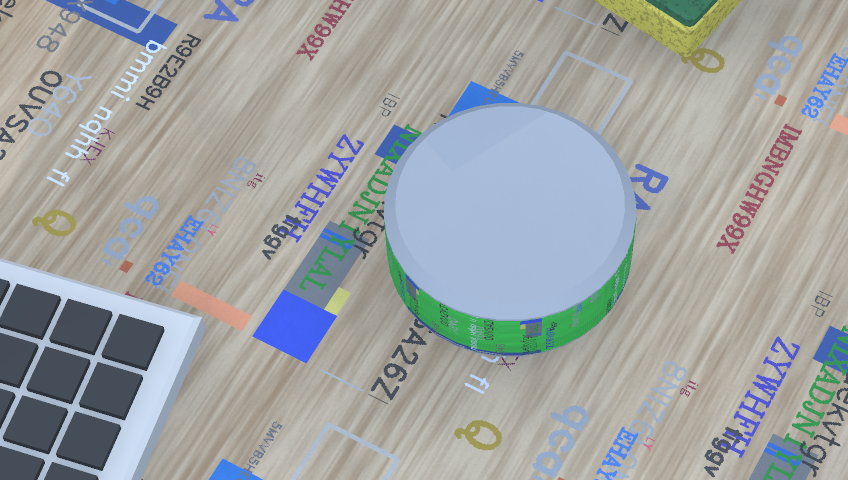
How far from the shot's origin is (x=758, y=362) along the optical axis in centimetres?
72.3

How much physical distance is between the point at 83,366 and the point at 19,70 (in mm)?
137

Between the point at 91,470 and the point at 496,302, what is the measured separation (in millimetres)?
143

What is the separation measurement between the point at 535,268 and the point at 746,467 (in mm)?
96

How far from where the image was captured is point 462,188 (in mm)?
719

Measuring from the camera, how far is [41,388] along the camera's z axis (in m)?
0.707

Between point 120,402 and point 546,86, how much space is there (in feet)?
0.647

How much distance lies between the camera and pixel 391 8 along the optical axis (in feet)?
2.625

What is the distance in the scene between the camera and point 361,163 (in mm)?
767

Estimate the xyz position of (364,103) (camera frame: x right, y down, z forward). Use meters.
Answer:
(-0.022, -0.050, 0.780)

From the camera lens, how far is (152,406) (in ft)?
2.316

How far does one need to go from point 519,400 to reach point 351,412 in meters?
0.057

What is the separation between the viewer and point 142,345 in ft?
2.342

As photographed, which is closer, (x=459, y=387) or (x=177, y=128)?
(x=459, y=387)

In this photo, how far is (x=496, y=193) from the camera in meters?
0.718

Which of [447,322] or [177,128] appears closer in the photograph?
[447,322]

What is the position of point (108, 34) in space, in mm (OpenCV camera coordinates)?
(-118, -77, 798)

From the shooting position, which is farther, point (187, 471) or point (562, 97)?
point (562, 97)

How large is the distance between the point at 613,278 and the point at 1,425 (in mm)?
208

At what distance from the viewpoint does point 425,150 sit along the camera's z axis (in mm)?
727

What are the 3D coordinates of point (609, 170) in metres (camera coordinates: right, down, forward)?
(0.063, -0.023, 0.721)
